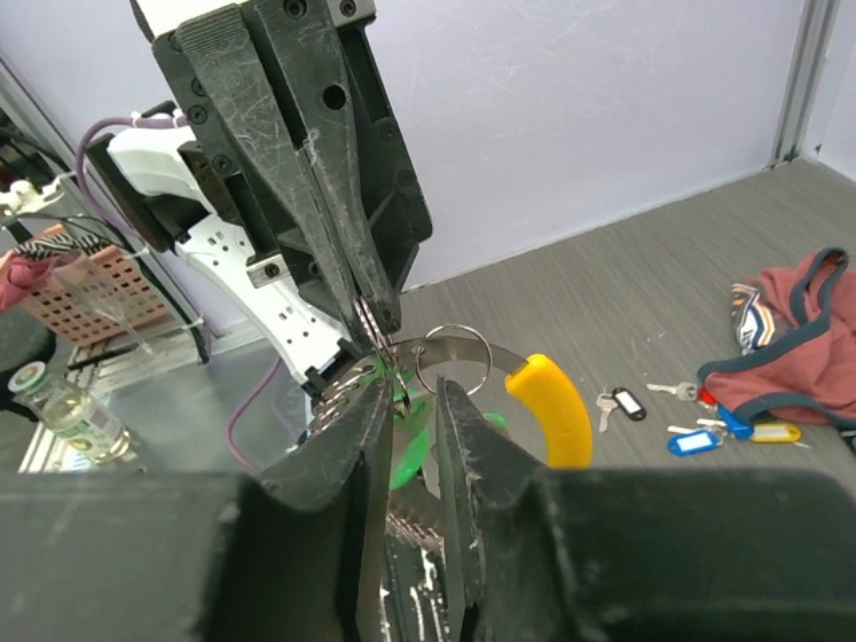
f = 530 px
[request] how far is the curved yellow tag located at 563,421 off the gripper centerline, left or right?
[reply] right: 51 millimetres
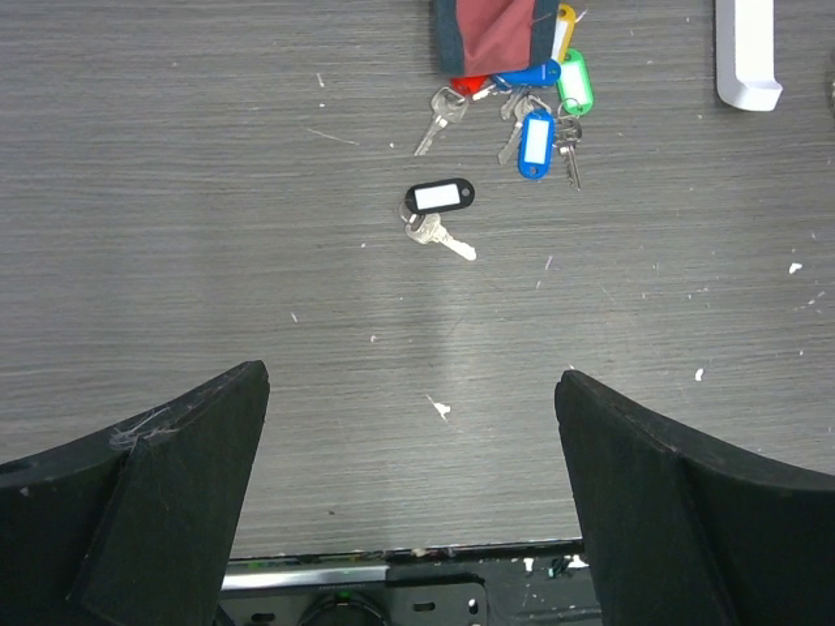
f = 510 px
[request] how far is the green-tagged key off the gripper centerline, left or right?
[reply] right: 114 millimetres
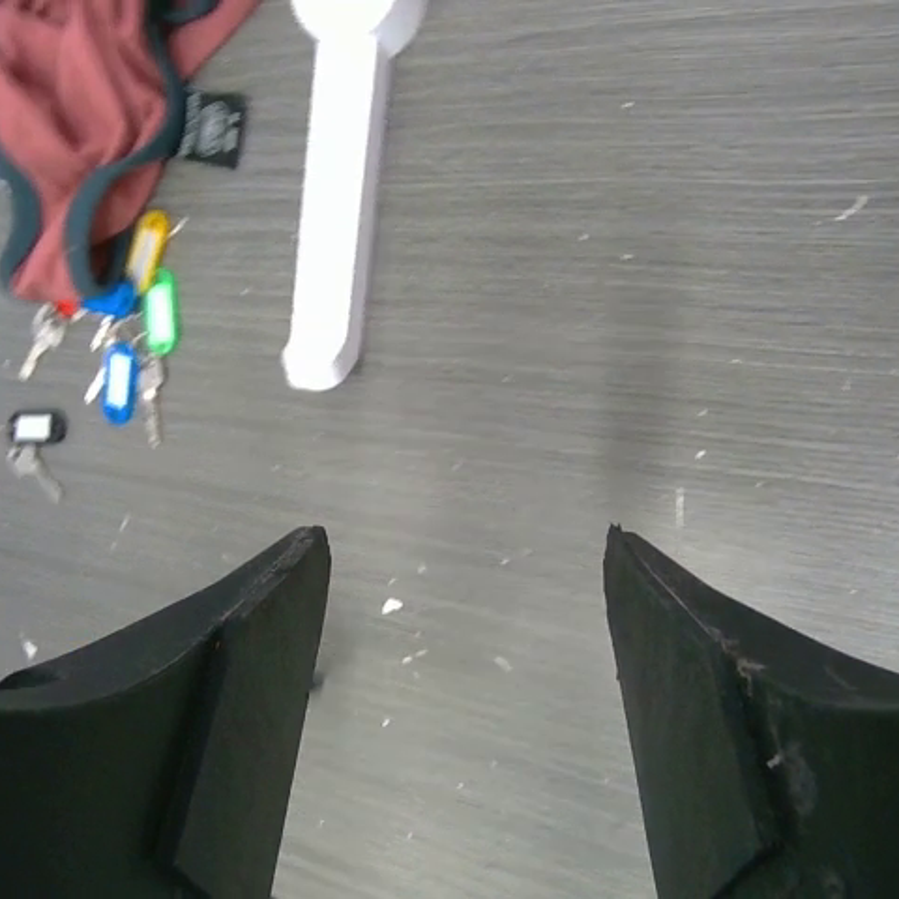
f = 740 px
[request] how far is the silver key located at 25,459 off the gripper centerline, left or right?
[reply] left: 287 millimetres
